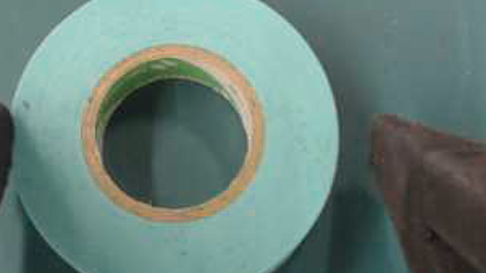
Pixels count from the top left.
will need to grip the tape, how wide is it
Approximately 53 millimetres.

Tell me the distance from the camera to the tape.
Approximately 175 millimetres.

